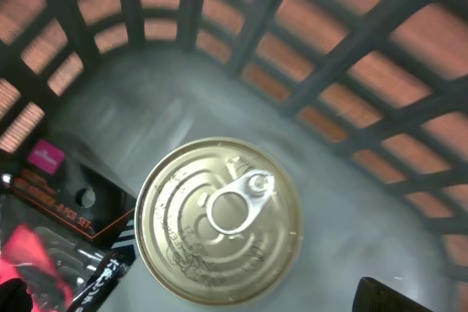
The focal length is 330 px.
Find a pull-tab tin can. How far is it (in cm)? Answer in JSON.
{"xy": [217, 219], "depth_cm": 17.8}
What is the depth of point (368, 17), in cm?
10.1
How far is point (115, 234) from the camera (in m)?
0.17
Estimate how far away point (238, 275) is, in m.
0.18
